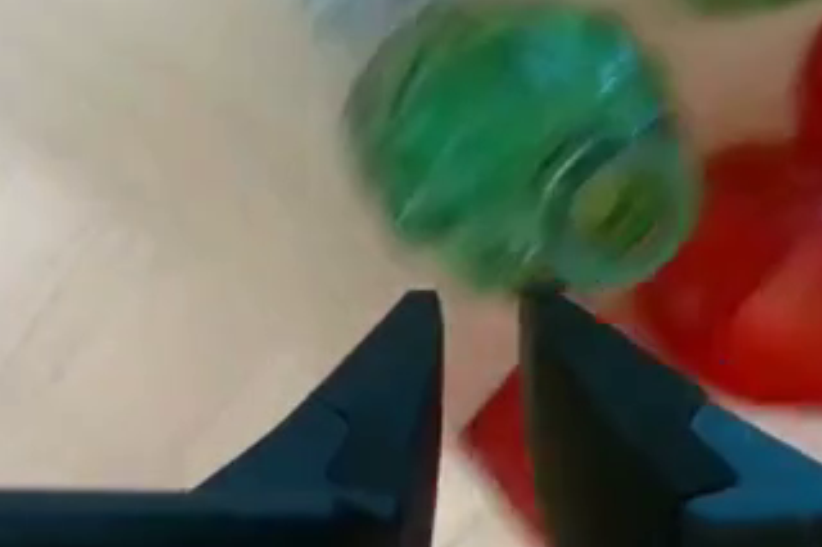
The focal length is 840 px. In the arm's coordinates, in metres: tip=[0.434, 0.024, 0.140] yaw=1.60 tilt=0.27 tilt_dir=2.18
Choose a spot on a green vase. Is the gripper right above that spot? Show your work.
Green vase: pixel (525, 160)
Going straight down, the gripper lands at: (384, 219)
Gap right in the picture: about 0.020 m
Gap up in the picture: about 0.014 m
Picture right, in the arm's axes = (cos(yaw), sin(yaw)) = (cos(1.60), sin(1.60)) = (-0.029, 1.000)
Picture up, in the arm's axes = (-sin(yaw), cos(yaw)) = (-1.000, -0.029)
Move = gap right * picture right + gap up * picture up = 0.020 * (-0.029, 1.000) + 0.014 * (-1.000, -0.029) = (-0.015, 0.020) m
Target = tip + move = (0.434, 0.024) + (-0.015, 0.020) = (0.419, 0.044) m
Distance to move = sqrt((-0.015)^2 + 0.020^2) = 0.025 m
Lined up (within 0.02 m)? 0.025 >= 0.02, so no
